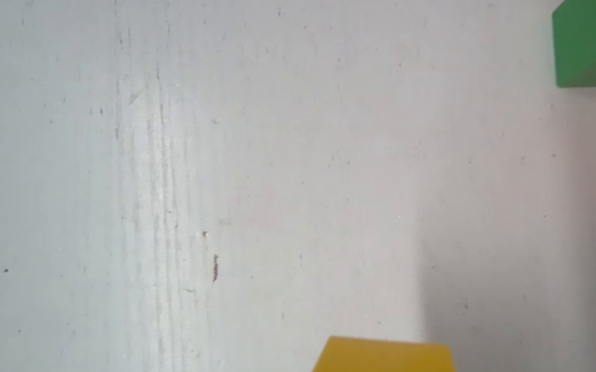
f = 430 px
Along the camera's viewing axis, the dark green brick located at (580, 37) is 153mm out.
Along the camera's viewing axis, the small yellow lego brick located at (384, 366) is 92mm out.
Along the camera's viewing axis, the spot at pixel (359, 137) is 180mm out.
